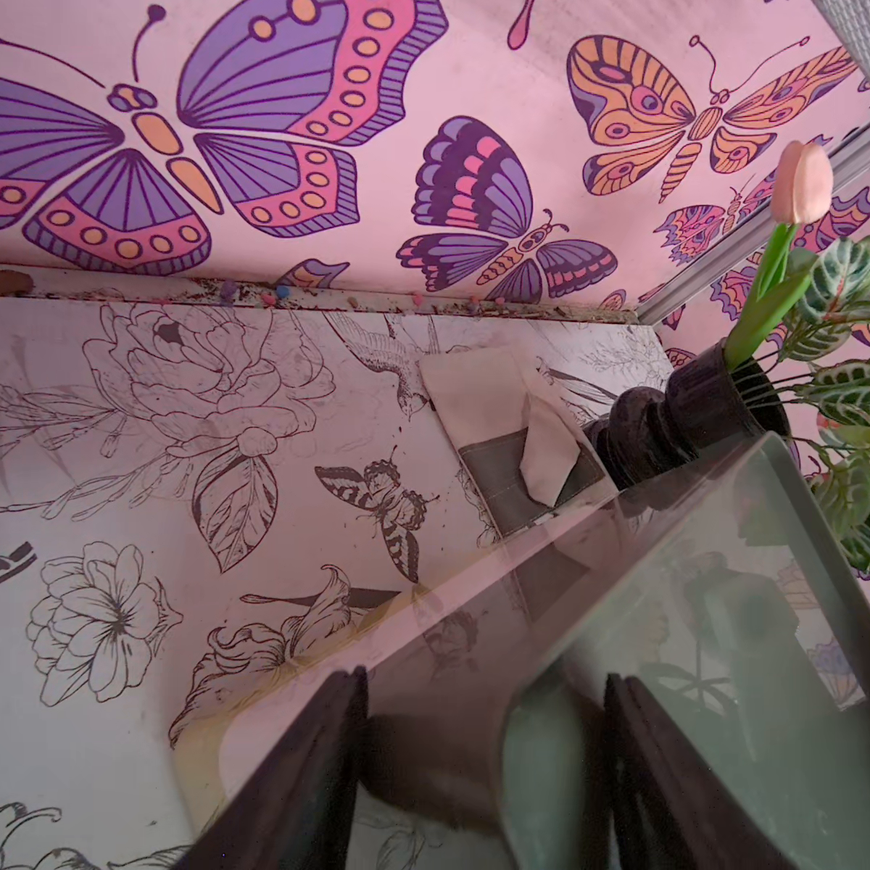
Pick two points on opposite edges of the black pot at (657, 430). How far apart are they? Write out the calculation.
Actual size ≈ 14.8 cm
Edges: (604, 466), (768, 381)
Size in pixels = √((768 - 604)² + (466 - 381)²) = 185 px
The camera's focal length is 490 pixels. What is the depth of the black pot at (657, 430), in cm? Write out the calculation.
Distance = focal length × actual size / size in pixels = 490 × 14.8 / 185 = 39.2 cm
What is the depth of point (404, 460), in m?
0.364
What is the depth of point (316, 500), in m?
0.309
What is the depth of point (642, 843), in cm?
7.5
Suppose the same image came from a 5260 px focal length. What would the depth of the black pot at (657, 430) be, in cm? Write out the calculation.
Distance = focal length × actual size / size in pixels = 5260 × 14.8 / 185 = 420.8 cm
